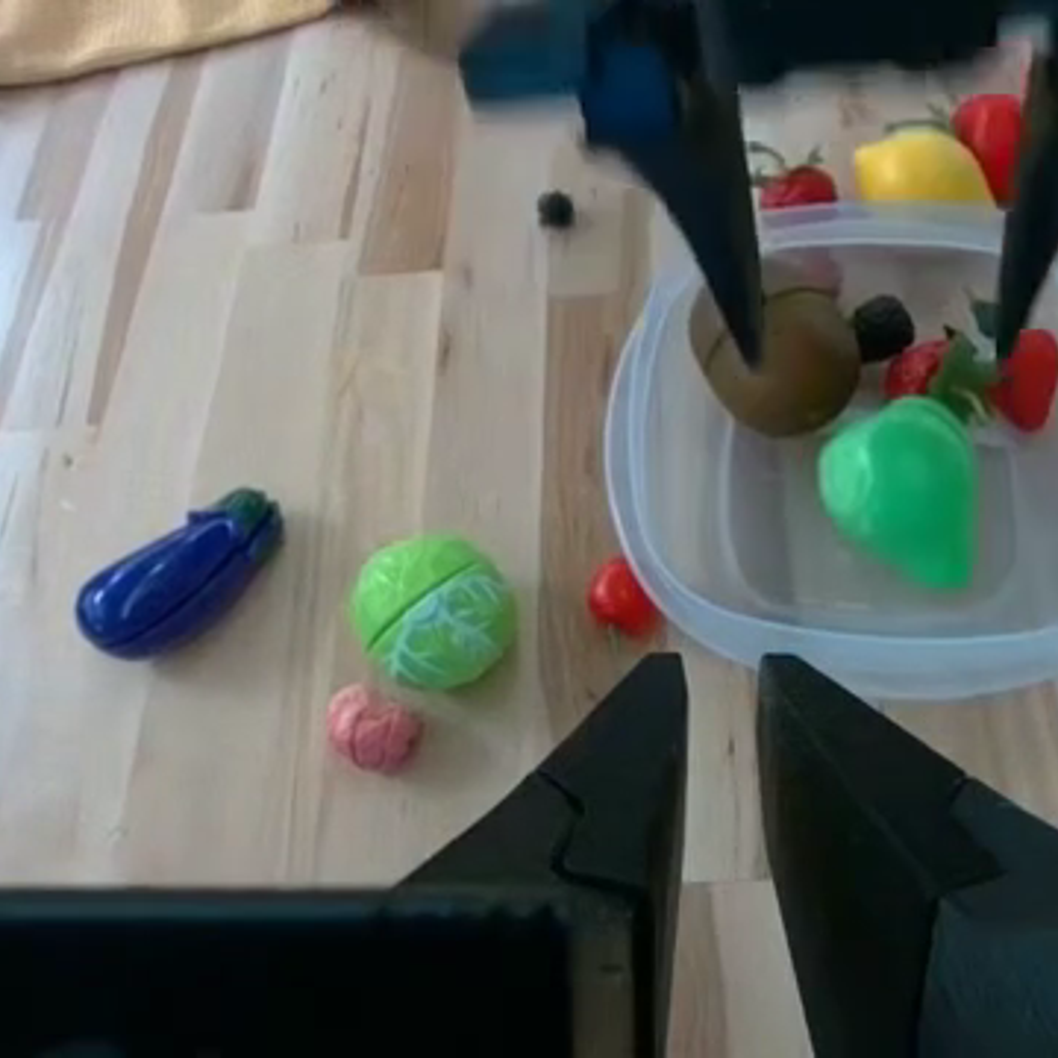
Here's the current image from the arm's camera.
[request] Teleop here, how wide is the purple eggplant so I can set the jaws (millimeters)? Leave out the unit.
[reply] 32
[request] From where this photo was taken, how far away is the tupperware (millimeters)? Leave out the unit.
[reply] 323
[request] Distance of the purple eggplant from the lens (millimeters)? Leave out the unit.
[reply] 313
